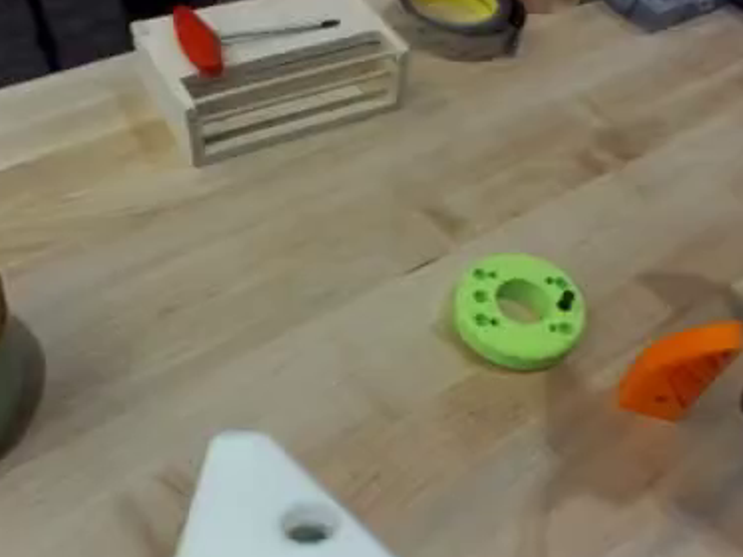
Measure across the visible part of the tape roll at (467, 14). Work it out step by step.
Real size ≈ 10.8 cm
Edge pixels: (407, 20), (524, 20)
Size in the image = 524 - 407 = 117 px
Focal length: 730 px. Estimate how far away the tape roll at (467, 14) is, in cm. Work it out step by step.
Distance = focal length × real size / size in the image = 730 × 10.8 / 117 = 67.4 cm
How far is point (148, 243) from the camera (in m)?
0.499
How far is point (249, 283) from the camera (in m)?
0.490
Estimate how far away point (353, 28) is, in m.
0.573
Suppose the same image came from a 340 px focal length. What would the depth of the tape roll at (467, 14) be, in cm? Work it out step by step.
Distance = focal length × real size / size in the image = 340 × 10.8 / 117 = 31.4 cm
